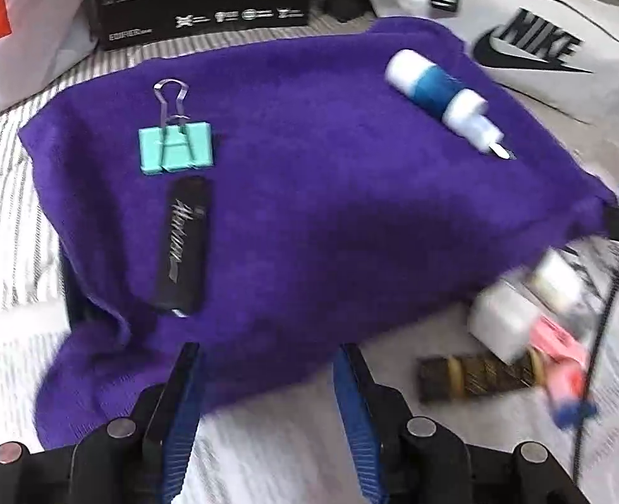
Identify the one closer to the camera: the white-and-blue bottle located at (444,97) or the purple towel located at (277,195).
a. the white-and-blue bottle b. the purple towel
b

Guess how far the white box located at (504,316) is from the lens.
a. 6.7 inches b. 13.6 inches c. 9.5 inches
a

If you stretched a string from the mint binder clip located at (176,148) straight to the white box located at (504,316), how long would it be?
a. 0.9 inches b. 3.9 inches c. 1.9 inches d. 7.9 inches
d

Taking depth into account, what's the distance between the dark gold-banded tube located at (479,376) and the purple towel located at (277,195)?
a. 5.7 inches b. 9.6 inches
a

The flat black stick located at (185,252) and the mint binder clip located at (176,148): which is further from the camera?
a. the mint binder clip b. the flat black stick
a

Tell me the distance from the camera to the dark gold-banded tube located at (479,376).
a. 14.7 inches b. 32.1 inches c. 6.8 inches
c

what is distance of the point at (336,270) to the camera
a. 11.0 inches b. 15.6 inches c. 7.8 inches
c

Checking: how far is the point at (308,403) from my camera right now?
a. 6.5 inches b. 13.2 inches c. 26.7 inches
a

